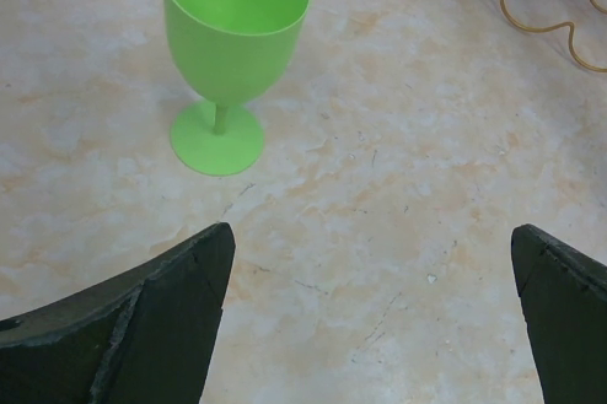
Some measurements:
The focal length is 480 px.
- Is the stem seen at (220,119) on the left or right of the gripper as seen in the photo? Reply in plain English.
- The stem seen at (220,119) lies to the gripper's left.
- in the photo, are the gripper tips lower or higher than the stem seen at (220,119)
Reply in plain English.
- The gripper tips are lower in the photo.
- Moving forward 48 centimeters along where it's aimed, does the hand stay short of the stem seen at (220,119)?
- no
